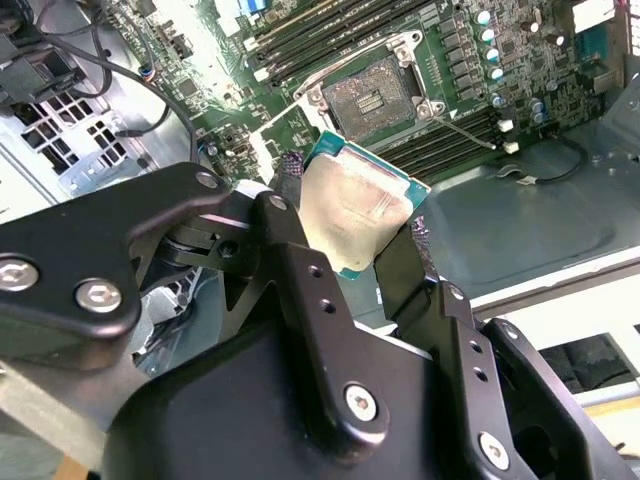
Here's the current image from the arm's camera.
Of the two, the spot at pixel x=256, y=227 and the spot at pixel x=505, y=16, the farther is the spot at pixel x=505, y=16.
Of the spot at pixel x=275, y=25 and the spot at pixel x=511, y=159, the camera is farther from the spot at pixel x=511, y=159.
The camera is separated from the spot at pixel x=370, y=204 by 14 cm.
The distance from the spot at pixel x=275, y=25 to the spot at pixel x=393, y=103 is 10 cm.
The estimated depth of the spot at pixel x=393, y=103 from the camera is 31 cm.
Straight-line distance, the spot at pixel x=505, y=16 to the spot at pixel x=392, y=79: 9 cm.
The depth of the spot at pixel x=392, y=79 is 30 cm.
